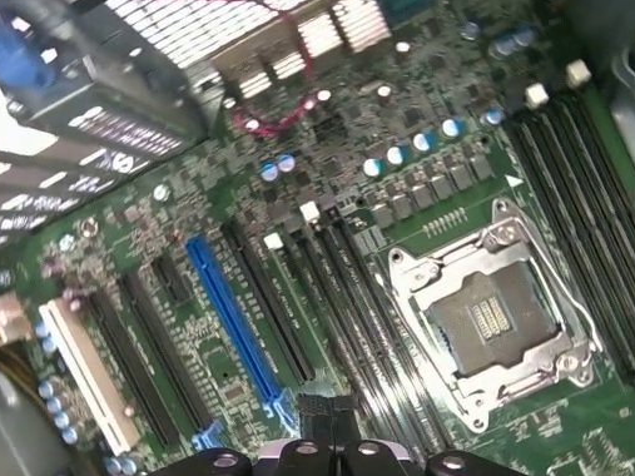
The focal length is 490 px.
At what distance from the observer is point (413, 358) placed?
24.7cm

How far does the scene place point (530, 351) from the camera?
0.238 meters

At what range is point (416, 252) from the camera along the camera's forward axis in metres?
0.246

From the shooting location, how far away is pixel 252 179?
25.0 centimetres

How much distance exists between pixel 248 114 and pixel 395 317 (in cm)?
12.5

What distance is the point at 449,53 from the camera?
0.242 m

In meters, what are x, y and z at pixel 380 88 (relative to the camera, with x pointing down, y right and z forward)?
(-0.072, 0.030, 0.241)

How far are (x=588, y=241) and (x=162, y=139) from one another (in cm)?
20.4

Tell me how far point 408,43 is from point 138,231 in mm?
165

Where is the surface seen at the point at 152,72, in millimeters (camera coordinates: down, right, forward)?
(-66, -65, 196)

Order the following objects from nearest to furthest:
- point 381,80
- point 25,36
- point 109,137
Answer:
point 25,36 < point 109,137 < point 381,80

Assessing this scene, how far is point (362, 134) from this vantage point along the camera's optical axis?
0.807ft

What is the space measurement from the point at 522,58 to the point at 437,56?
0.040 meters

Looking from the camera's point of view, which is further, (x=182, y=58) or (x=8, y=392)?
(x=8, y=392)

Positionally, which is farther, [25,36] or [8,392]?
[8,392]

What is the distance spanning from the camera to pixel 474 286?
0.793 feet

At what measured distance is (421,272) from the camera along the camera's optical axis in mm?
241

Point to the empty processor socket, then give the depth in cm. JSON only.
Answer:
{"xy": [489, 327], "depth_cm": 24.3}
